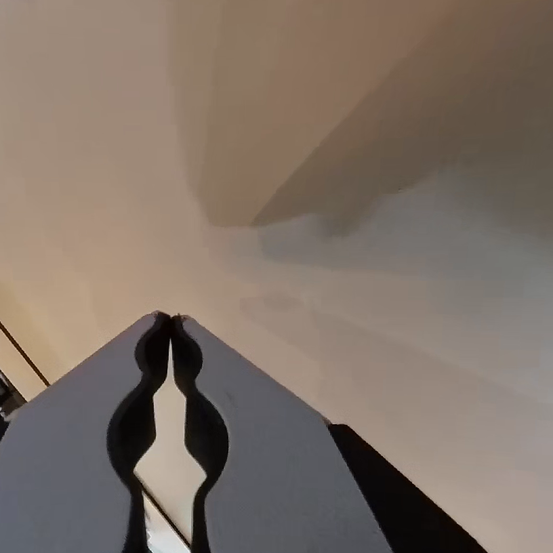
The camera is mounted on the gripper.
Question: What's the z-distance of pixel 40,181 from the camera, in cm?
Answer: 20.6 cm

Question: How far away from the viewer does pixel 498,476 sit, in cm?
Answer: 14.0 cm

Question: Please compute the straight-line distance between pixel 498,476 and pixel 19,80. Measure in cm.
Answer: 17.9 cm

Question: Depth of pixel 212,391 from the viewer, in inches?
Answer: 4.0 in

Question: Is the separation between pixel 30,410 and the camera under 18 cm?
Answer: yes

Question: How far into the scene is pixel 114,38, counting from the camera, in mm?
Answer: 137 mm

